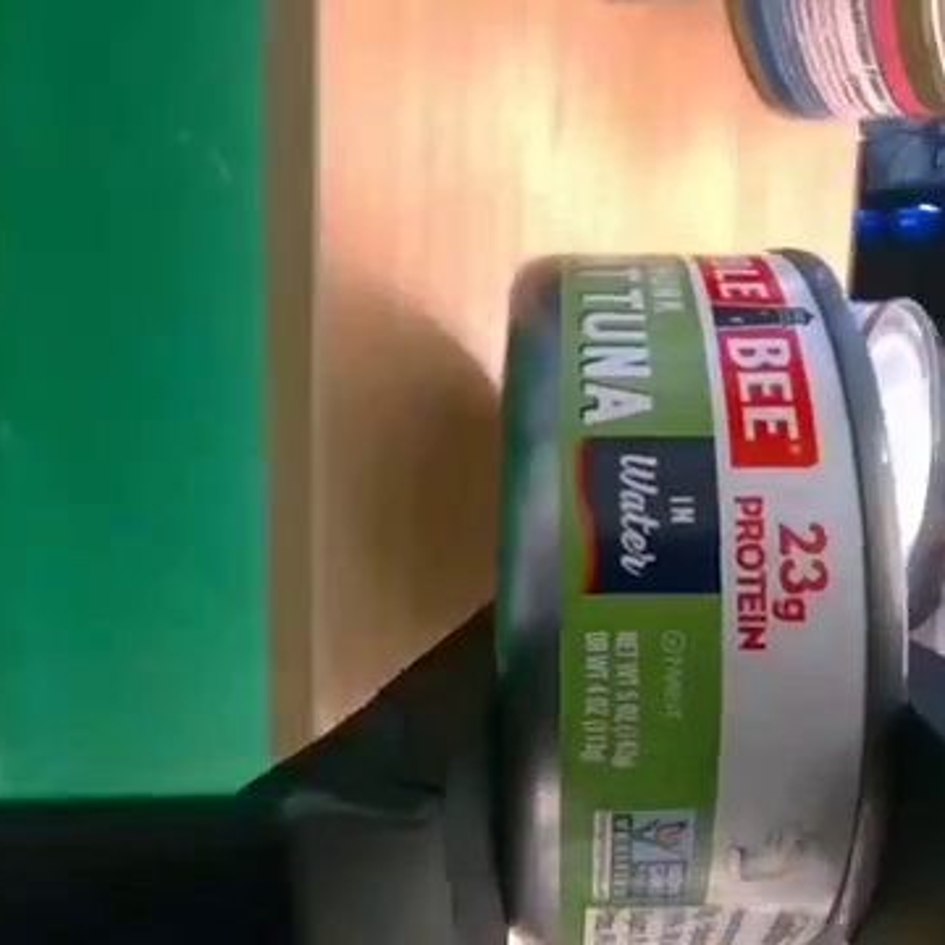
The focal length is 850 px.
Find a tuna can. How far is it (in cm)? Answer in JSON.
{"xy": [704, 581], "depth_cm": 7.0}
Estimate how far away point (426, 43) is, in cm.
12.5
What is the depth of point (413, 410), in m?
0.133
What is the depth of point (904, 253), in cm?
254.7
